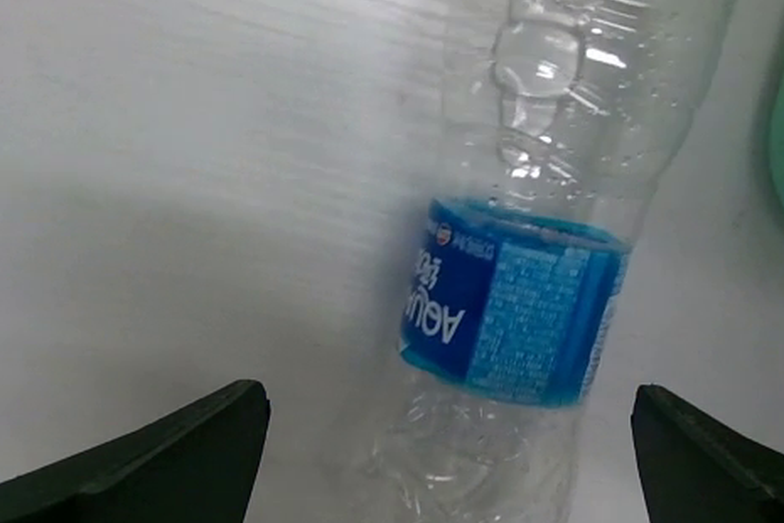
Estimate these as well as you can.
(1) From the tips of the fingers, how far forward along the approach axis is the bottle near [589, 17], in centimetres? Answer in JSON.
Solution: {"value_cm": 11}
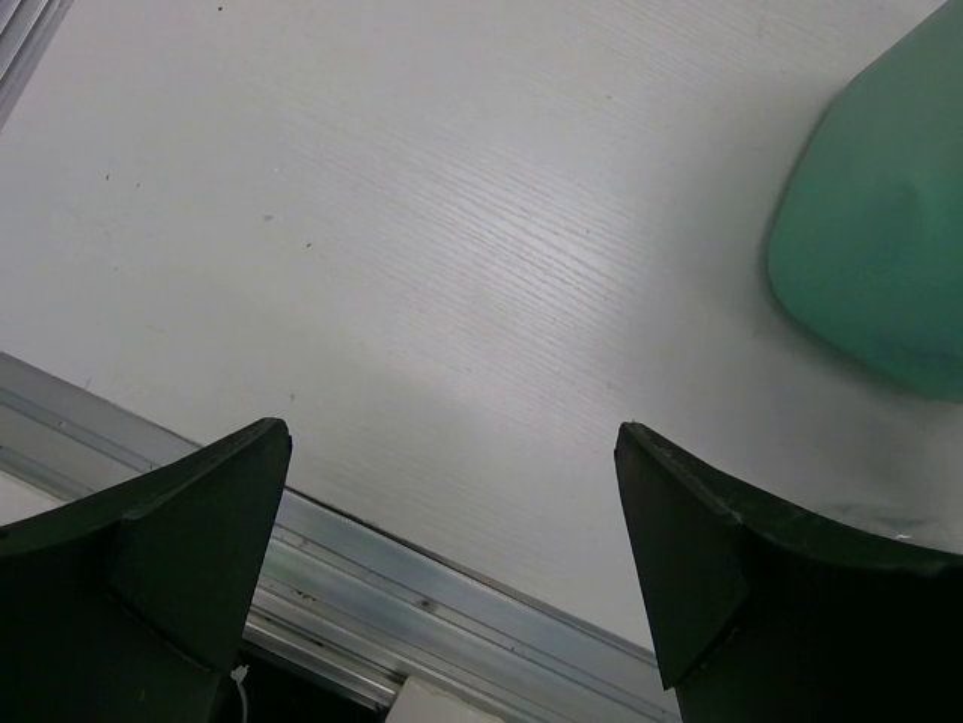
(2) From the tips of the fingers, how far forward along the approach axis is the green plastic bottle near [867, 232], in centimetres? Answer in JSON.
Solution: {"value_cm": 15}
